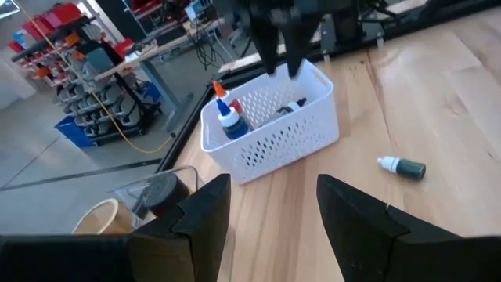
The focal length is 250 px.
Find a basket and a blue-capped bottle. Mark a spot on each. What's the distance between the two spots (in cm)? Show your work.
Basket: pixel (284, 139), depth ≈ 34.6 cm
Blue-capped bottle: pixel (236, 128), depth ≈ 35.9 cm
Offset across the image ≈ 6.9 cm
Depth offset = 35.9 - 34.6 = 1.3 cm
Total distance = √(offset across the image² + depth offset²) = √(6.9² + 1.3²) = 7.0 cm
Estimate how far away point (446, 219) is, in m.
0.235
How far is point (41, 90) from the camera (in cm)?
475.6
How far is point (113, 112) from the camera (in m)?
2.702
